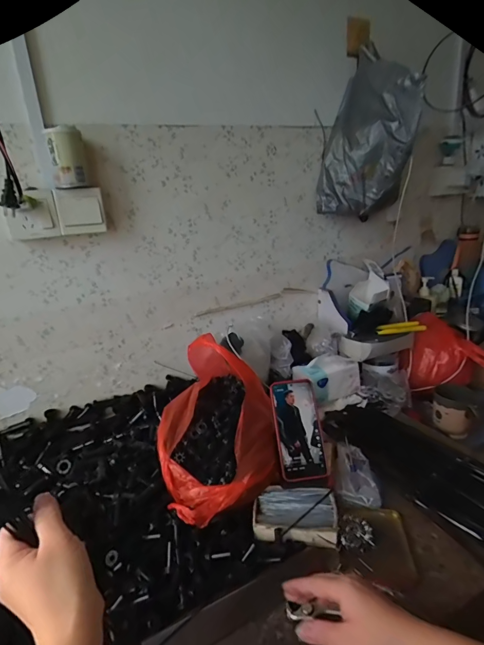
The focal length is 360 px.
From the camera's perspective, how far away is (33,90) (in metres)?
0.644

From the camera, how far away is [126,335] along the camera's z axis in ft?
2.801

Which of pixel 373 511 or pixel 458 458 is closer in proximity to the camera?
pixel 373 511

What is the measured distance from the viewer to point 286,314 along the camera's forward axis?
1.049 metres

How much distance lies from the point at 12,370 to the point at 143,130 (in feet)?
1.897

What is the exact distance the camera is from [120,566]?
48.7cm

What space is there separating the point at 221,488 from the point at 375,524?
0.248 meters

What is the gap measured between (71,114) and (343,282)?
2.712ft

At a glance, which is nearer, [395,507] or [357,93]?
[395,507]

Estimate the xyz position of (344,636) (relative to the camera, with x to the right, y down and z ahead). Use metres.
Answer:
(0.101, 0.309, 0.351)

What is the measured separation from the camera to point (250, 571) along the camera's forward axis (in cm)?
49.7

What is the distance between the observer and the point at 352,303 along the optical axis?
1.063 m

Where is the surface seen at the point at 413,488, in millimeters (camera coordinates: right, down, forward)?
(292, 283, 607)

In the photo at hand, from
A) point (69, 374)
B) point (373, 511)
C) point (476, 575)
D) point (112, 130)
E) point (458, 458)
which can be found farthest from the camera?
point (69, 374)

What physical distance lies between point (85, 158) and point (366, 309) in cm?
81.0

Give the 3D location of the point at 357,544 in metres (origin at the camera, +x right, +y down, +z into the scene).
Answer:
(0.171, 0.328, 0.528)

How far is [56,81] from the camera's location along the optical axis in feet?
2.230

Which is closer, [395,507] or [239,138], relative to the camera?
[395,507]

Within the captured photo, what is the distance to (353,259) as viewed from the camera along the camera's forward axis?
1109 mm

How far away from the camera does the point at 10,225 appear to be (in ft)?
2.169

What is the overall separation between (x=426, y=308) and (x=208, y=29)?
102.0cm

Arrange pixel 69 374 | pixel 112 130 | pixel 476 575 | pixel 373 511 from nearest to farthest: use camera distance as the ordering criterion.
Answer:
pixel 476 575
pixel 373 511
pixel 112 130
pixel 69 374

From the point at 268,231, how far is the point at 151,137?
1.204 ft
